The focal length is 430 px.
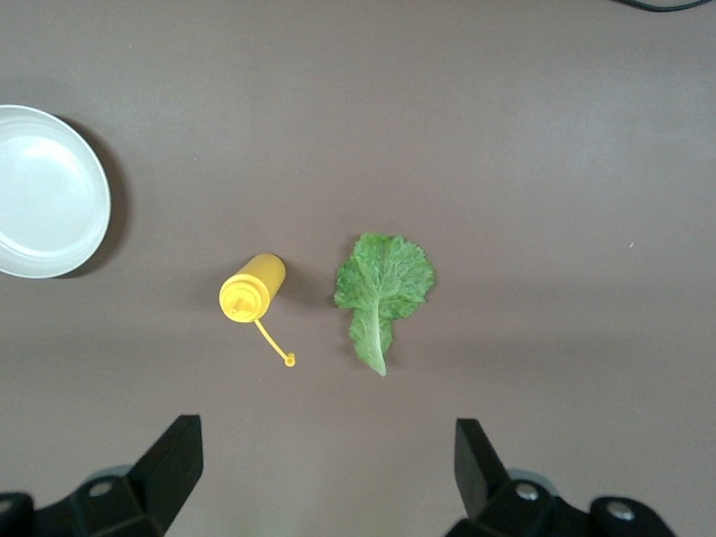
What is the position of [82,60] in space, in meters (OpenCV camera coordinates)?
(-0.322, -0.242, 0.494)

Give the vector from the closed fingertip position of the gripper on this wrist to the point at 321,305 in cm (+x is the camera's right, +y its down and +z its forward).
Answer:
(-4.0, -1.4, 39.3)

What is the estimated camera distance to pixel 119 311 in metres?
0.554

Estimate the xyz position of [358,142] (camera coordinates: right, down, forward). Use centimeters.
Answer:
(-0.3, -15.3, 51.7)

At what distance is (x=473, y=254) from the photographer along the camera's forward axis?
1.790ft

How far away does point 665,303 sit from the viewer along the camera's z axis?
0.562m

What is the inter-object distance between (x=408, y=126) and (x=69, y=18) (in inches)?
15.89

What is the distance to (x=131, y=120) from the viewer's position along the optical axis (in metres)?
0.508

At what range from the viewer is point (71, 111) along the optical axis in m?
0.505

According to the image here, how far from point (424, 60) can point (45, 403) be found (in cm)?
65.8

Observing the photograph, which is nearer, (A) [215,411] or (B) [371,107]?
(B) [371,107]

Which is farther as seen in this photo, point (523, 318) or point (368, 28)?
point (523, 318)

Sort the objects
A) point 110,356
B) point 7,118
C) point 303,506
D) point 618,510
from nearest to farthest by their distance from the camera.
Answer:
point 618,510 < point 7,118 < point 110,356 < point 303,506

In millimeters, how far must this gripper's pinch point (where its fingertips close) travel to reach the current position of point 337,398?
434

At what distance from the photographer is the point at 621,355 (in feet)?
1.888

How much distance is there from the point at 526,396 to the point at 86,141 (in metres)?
0.645

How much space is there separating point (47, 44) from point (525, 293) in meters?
0.642

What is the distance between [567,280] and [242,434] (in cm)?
48.0

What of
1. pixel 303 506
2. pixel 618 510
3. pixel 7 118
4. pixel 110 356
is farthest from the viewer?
pixel 303 506

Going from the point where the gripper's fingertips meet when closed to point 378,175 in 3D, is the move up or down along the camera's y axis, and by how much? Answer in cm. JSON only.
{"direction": "up", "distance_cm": 17.5}

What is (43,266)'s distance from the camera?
1.723ft

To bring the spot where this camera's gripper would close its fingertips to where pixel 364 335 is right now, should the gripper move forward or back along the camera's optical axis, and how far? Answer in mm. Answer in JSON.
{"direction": "forward", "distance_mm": 374}

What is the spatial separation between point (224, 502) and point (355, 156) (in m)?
0.513

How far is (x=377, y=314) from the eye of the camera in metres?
0.531

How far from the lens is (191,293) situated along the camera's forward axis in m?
0.550

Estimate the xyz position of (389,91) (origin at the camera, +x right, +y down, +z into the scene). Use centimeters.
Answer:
(3.4, -21.0, 50.5)

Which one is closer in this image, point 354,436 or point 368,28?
point 368,28
